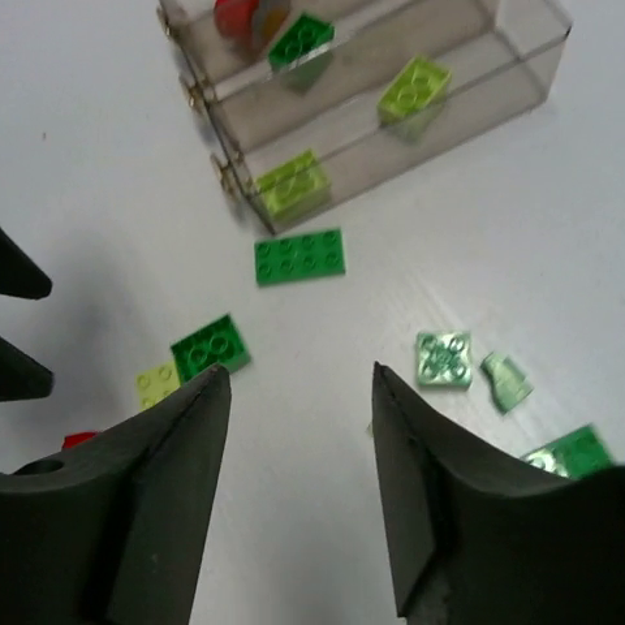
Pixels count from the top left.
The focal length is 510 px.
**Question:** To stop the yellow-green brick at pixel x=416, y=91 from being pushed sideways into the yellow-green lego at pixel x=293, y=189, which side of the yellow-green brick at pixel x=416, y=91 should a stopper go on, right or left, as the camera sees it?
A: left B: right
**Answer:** A

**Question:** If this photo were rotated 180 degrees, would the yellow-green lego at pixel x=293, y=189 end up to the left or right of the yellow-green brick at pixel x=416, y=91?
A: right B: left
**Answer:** A

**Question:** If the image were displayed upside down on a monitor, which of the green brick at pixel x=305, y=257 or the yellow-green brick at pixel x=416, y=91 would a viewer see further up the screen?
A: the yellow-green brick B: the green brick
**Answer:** B

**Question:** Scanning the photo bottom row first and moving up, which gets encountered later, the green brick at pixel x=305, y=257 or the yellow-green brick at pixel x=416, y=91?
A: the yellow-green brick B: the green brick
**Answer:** A

